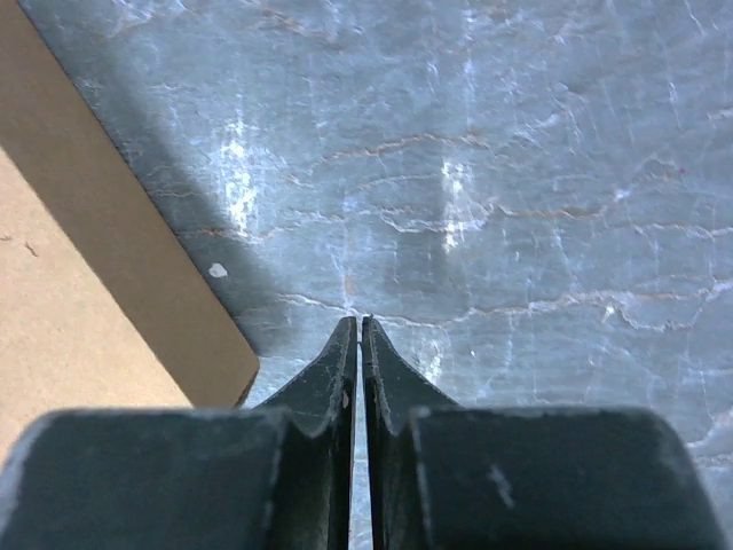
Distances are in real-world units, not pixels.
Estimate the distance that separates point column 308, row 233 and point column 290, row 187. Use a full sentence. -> In the real scene, point column 308, row 233 and point column 290, row 187 are separated by 0.019 meters, point to point.
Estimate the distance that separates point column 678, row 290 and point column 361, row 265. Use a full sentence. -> In the real scene, point column 678, row 290 and point column 361, row 265 are separated by 0.123 meters, point to point.
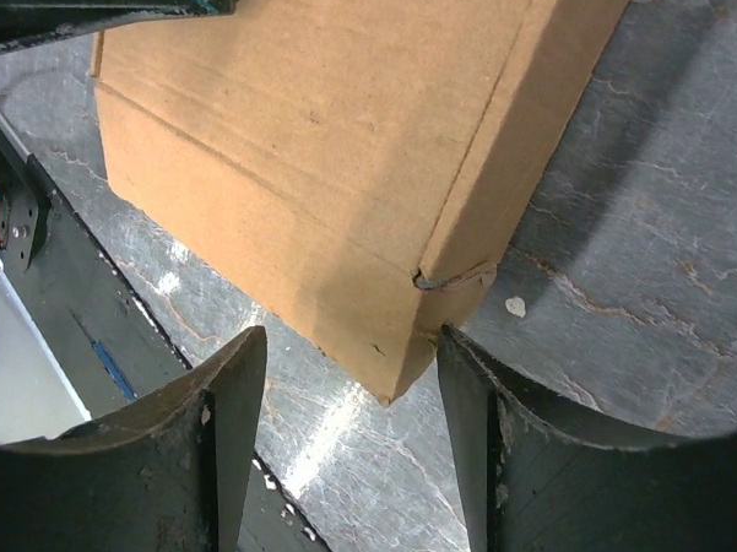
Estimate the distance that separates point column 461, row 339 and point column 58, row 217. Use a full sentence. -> In the real scene, point column 461, row 339 and point column 58, row 217 are separated by 0.334 meters, point to point.
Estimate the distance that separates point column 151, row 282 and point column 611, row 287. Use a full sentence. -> In the real scene, point column 151, row 282 and point column 611, row 287 are separated by 0.247 meters, point to point.
